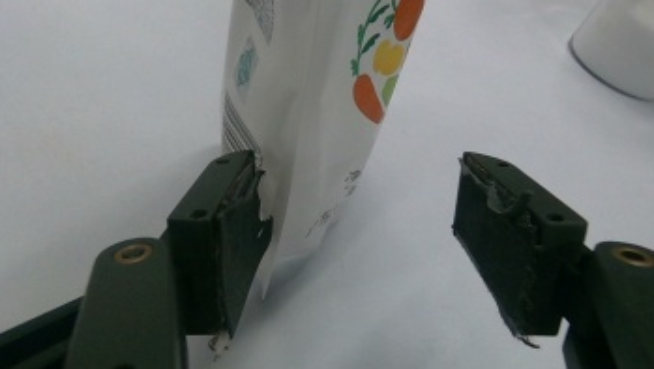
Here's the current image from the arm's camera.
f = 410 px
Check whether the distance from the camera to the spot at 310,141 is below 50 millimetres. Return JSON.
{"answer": false}

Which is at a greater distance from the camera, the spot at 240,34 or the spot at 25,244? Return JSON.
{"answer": "spot at 25,244"}

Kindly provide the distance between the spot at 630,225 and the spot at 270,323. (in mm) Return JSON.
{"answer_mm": 179}

